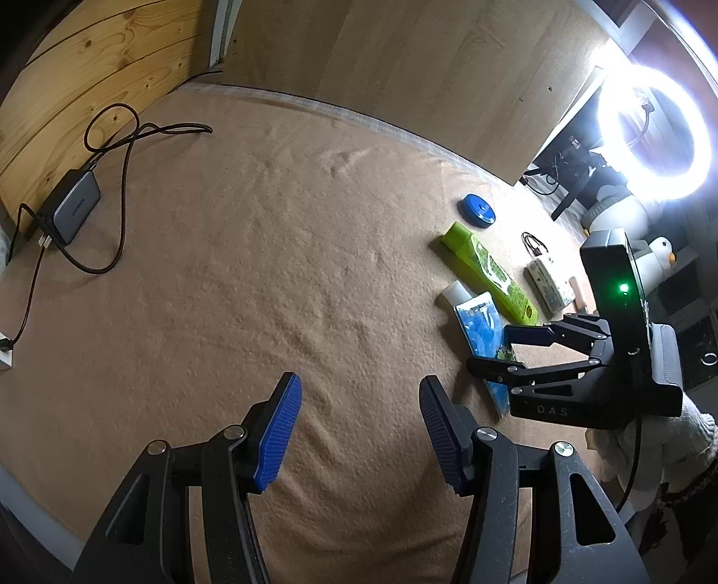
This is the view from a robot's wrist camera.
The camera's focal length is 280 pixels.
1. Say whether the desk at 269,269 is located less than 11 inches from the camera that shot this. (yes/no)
Yes.
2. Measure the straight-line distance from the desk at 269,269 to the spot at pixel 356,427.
5.0 inches.
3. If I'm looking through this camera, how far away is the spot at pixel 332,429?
6.5 inches.
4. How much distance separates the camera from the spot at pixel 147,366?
5.4 inches.
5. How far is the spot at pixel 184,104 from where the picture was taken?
9.9 inches.
